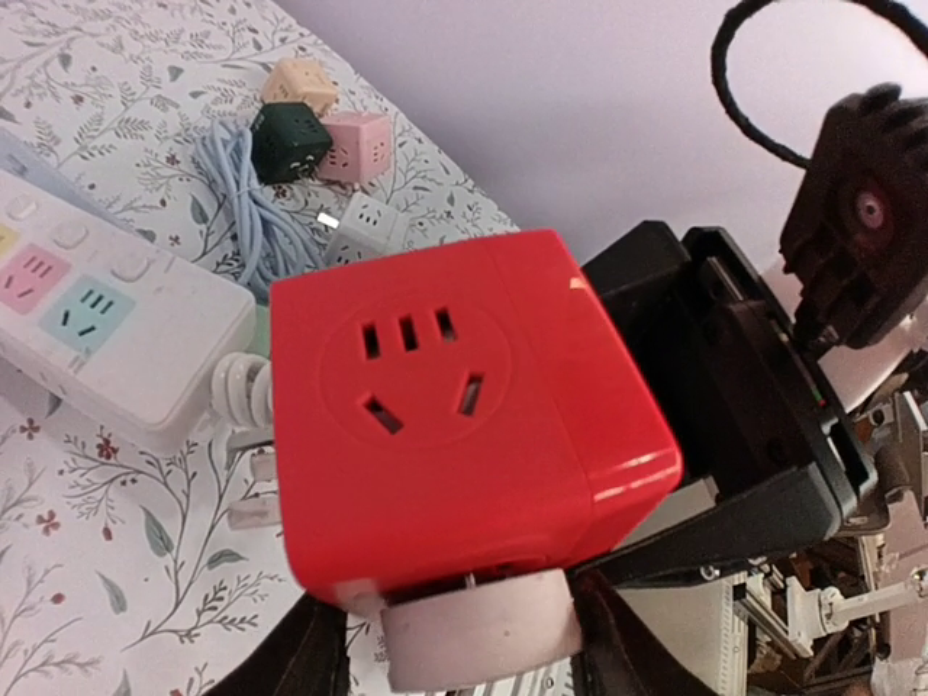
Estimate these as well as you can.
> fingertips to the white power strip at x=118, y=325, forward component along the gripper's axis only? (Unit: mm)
91
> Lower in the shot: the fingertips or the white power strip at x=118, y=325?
the fingertips
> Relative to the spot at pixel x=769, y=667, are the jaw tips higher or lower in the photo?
higher
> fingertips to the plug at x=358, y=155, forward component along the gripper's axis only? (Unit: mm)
406
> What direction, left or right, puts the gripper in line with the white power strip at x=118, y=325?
left
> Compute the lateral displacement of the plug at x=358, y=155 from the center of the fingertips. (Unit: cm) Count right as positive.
-9.6
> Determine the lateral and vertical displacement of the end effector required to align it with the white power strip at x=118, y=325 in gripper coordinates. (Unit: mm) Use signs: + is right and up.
-137, 23
